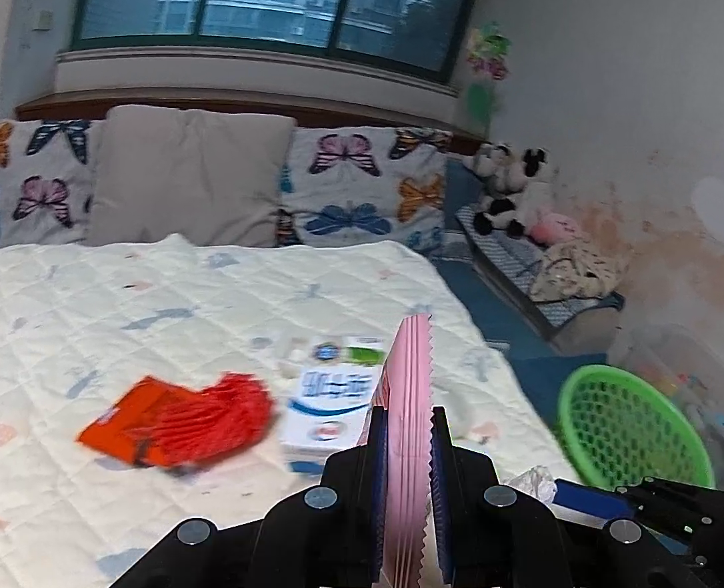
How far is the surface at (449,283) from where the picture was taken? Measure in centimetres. ~133.7 centimetres
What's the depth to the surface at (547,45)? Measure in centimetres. ~131.8 centimetres
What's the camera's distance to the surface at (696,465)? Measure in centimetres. ~38.4 centimetres
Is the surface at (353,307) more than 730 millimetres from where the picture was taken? no
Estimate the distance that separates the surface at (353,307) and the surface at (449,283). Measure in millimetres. ~862 millimetres
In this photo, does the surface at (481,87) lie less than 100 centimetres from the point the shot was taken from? no
